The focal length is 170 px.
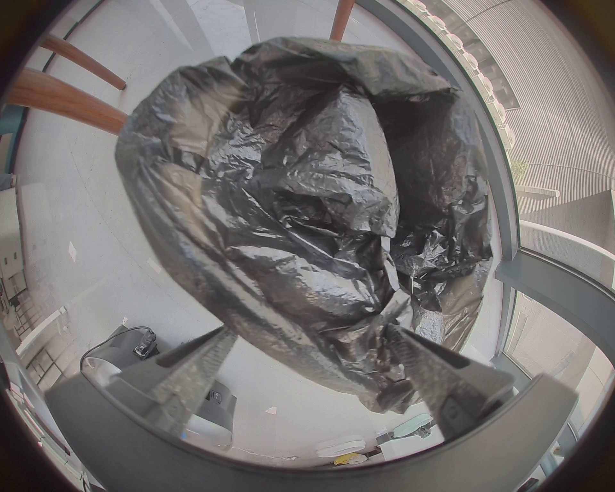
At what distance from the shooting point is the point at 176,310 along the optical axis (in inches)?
14.29

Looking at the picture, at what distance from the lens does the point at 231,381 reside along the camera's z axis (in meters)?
0.45

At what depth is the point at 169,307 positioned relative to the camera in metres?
0.36

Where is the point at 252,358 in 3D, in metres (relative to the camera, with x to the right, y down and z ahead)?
(-0.165, 0.337, 0.433)

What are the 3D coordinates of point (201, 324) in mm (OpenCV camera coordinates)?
(-286, 212, 382)

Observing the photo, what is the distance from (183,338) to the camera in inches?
15.10

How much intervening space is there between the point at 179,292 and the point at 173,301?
40mm

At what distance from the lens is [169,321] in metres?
0.37

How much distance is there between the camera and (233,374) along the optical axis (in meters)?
0.45

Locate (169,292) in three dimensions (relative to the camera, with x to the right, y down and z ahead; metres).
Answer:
(-0.354, 0.119, 0.347)

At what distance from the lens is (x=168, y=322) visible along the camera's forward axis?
369 millimetres

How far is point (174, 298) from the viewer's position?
353mm

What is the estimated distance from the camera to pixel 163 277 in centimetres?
33.5
